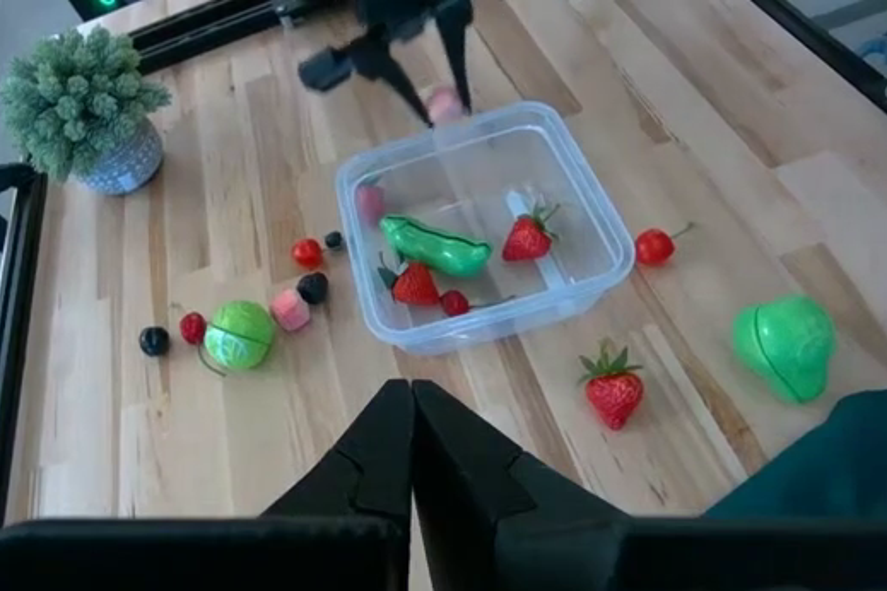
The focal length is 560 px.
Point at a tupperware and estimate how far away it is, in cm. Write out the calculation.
Pixel: (581, 204)
Endpoints: (353, 271), (603, 190)
Size in the image = √((603 − 353)² + (271 − 190)²) = 263 px
Physical size ≈ 17.3 cm
Distance = focal length × physical size ÷ size in the image = 560 × 17.3 ÷ 263 = 36.8 cm
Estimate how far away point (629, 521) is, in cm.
3.7
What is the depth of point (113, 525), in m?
0.034
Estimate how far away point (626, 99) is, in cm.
47.5
